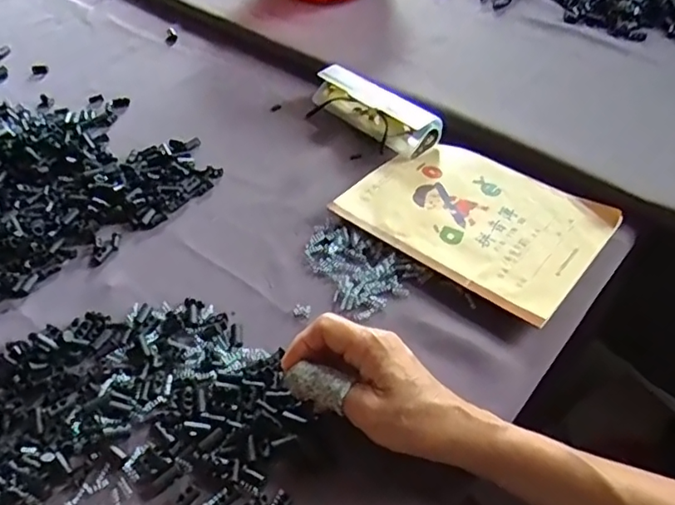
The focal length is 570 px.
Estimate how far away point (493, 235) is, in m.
0.486
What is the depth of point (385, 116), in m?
0.571
